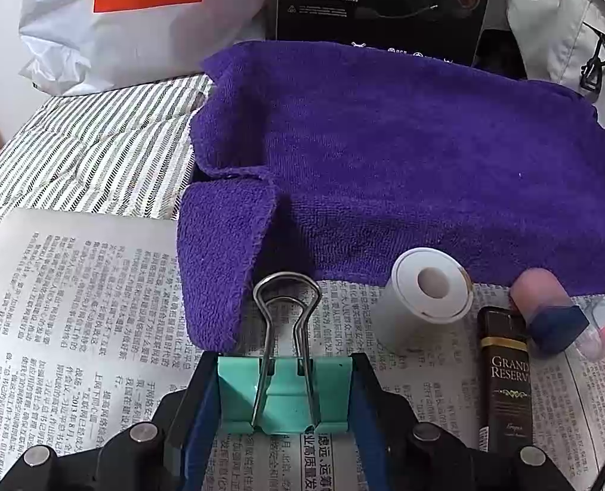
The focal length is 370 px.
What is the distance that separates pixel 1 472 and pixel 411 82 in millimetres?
353

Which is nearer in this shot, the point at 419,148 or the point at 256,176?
the point at 256,176

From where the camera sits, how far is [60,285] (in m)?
0.14

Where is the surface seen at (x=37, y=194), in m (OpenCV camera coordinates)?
(-0.162, -0.035, 0.182)

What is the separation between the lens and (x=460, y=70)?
271mm

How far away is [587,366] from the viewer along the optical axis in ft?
0.41

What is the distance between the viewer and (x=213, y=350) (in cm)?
11.0

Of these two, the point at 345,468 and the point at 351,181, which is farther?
the point at 351,181

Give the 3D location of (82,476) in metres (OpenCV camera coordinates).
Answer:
(-0.050, 0.052, 0.059)

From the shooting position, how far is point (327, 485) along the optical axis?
3.75 inches

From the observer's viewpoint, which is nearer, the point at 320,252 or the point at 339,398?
the point at 339,398

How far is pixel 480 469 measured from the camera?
0.07 meters

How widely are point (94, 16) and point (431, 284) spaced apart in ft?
0.98

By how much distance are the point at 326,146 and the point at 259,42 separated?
123mm

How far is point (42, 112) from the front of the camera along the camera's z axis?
0.851 ft

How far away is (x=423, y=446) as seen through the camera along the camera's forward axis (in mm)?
69

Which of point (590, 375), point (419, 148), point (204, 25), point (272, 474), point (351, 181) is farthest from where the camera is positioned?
point (204, 25)

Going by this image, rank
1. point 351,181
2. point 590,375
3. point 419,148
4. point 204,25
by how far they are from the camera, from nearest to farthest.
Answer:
point 590,375, point 351,181, point 419,148, point 204,25

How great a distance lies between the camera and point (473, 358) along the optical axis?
130 millimetres

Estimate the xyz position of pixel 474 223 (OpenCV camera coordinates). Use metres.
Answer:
(0.066, -0.009, 0.129)

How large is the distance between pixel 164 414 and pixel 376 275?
0.307ft

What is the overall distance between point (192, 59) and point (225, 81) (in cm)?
10.6

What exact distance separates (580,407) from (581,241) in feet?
0.24
